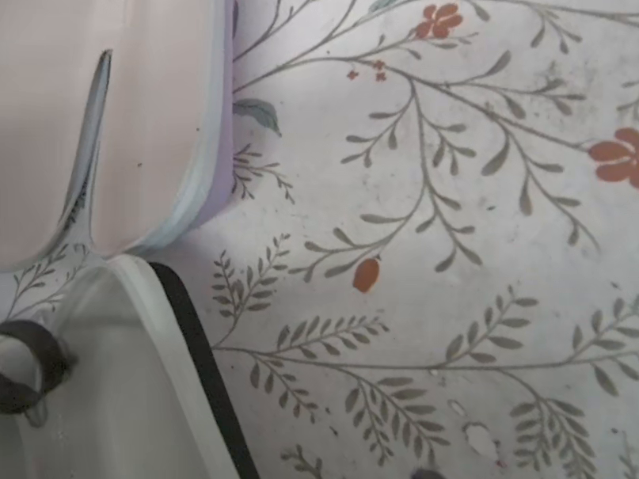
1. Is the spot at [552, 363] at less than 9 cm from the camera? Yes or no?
No.
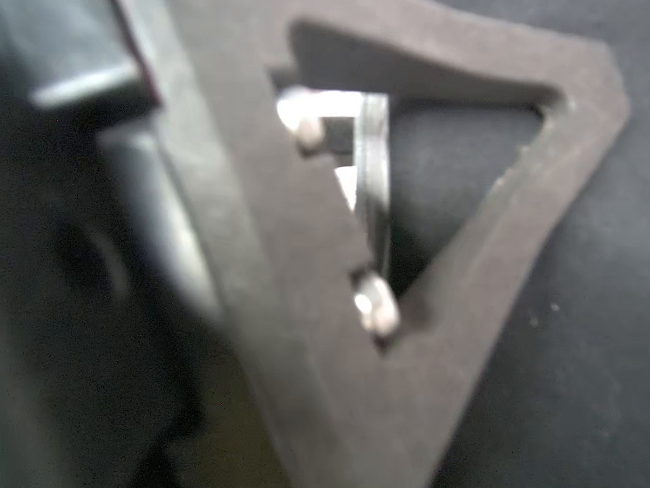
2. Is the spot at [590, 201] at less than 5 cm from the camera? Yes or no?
No.
